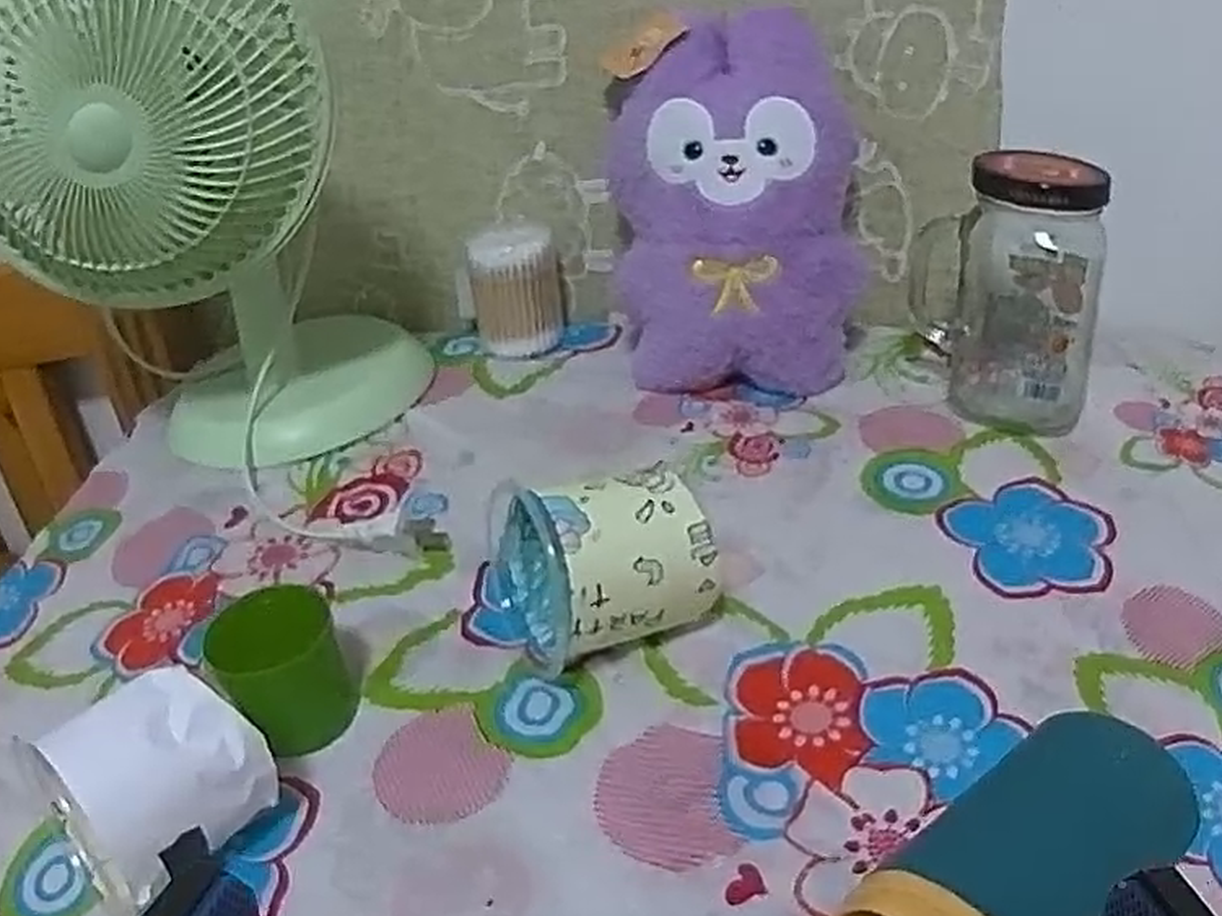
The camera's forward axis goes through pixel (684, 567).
Estimate the offset from the camera to the green cup in inches, expressed along x forward, y right, z up. -> 14.4, -6.3, -1.0
Report the vector from the camera to the purple plush as three numbers in inches, with axes x forward, y right, z up. -> 19.7, 1.0, 9.1
